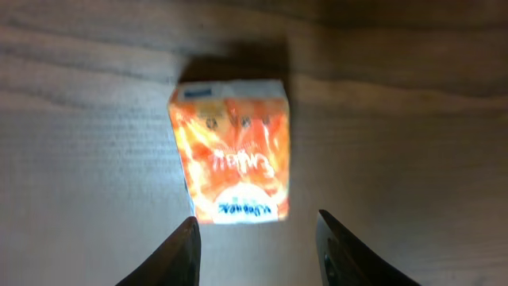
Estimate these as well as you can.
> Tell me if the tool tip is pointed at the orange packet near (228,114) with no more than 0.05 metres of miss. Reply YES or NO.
YES
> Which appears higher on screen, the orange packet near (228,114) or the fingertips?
the orange packet near (228,114)
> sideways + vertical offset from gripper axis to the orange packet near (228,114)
left: 0.010 metres, up: 0.037 metres
